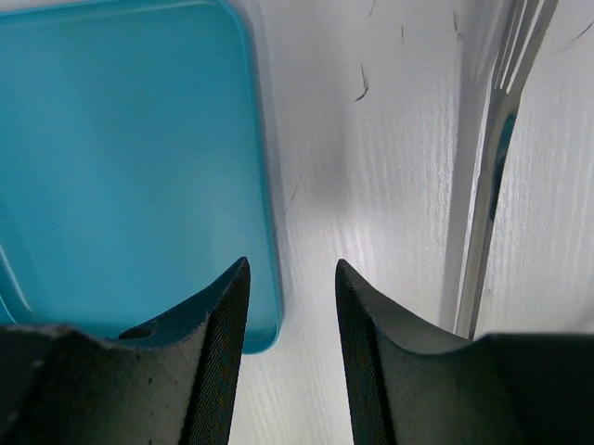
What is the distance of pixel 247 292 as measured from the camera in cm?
13.8

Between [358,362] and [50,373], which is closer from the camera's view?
[50,373]

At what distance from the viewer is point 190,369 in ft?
0.21

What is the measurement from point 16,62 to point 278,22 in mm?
135

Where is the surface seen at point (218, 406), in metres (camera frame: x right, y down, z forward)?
(-0.019, 0.044, 0.087)

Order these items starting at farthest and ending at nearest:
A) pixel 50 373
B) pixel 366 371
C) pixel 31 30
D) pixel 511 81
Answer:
pixel 31 30, pixel 511 81, pixel 366 371, pixel 50 373

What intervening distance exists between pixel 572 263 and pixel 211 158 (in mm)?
180

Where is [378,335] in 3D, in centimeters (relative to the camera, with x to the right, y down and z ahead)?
(1.6, 2.3, 7.4)

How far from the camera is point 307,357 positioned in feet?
0.72

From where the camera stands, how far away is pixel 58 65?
17.6 cm

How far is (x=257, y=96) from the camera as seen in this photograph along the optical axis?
165 millimetres

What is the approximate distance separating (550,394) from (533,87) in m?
0.15

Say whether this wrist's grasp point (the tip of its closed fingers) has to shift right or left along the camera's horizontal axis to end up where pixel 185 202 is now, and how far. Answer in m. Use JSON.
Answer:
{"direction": "left", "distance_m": 0.057}

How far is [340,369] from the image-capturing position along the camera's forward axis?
0.718 ft

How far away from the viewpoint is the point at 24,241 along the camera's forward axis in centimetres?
22.3

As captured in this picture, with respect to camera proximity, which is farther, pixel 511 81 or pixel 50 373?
pixel 511 81

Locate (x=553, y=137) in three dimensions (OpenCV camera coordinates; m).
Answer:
(0.107, -0.035, 0.150)

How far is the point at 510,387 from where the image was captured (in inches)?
1.26

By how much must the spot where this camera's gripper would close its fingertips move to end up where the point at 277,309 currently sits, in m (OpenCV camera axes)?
(-0.009, 0.032, 0.057)

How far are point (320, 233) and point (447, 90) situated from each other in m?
0.09

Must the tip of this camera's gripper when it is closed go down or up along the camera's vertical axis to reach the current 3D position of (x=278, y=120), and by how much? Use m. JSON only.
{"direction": "up", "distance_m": 0.065}

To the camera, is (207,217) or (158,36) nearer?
(158,36)

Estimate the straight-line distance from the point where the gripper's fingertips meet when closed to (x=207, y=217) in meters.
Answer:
0.07

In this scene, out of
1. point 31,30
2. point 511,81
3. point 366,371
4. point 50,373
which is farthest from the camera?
point 31,30

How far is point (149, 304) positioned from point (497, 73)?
0.22 meters

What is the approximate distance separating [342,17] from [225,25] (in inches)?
1.97

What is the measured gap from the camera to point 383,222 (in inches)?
6.99
